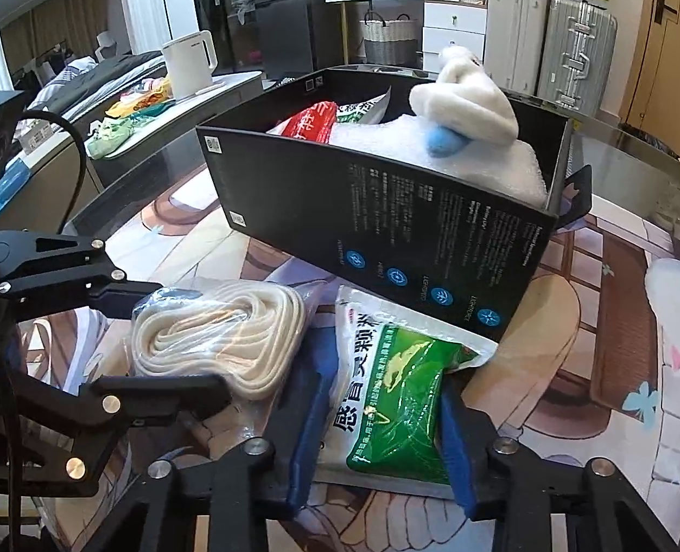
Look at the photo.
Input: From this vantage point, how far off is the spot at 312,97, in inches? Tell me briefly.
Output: The estimated depth of the spot at 312,97 from the camera is 8.5 inches.
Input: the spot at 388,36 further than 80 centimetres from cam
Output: Yes
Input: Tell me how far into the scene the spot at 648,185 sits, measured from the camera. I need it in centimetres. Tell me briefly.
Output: The spot at 648,185 sits 24.3 centimetres from the camera.
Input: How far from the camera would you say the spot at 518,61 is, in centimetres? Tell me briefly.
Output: The spot at 518,61 is at a depth of 123.8 centimetres.
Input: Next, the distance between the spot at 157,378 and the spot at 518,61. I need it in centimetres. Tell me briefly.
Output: The estimated distance from the spot at 518,61 to the spot at 157,378 is 185.0 centimetres.
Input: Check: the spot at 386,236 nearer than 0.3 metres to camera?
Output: Yes
